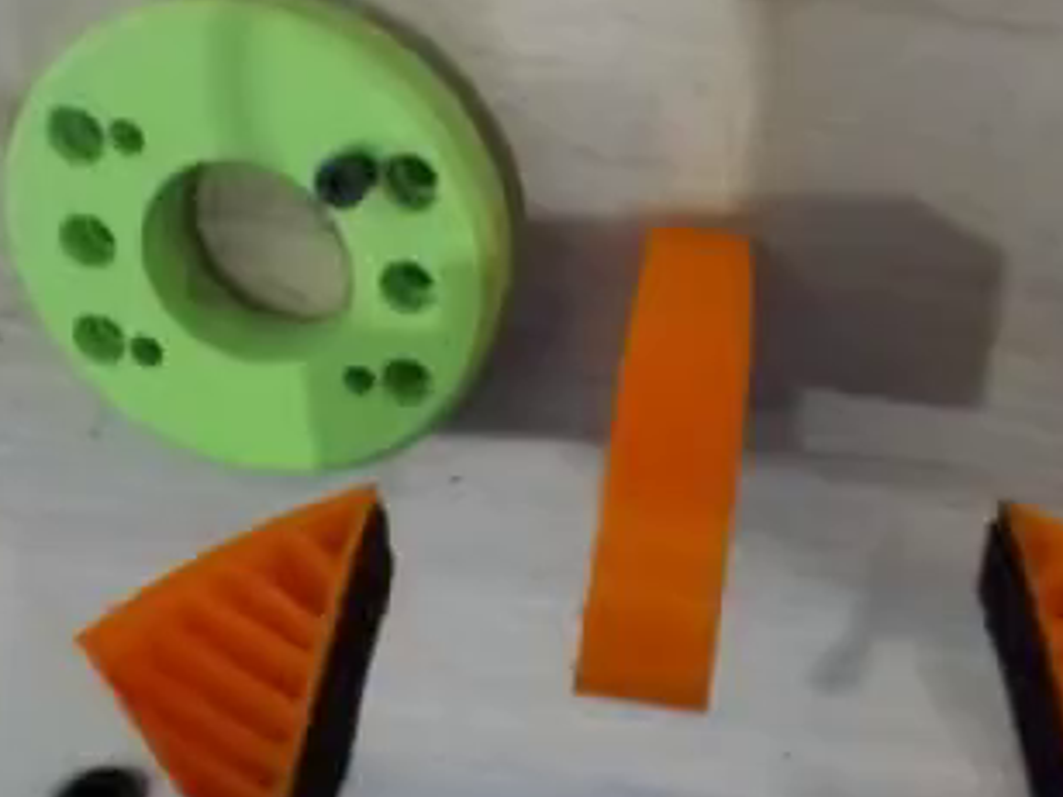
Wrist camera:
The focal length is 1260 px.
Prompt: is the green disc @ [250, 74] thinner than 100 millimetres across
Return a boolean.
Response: true

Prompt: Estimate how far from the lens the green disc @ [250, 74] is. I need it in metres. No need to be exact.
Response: 0.21

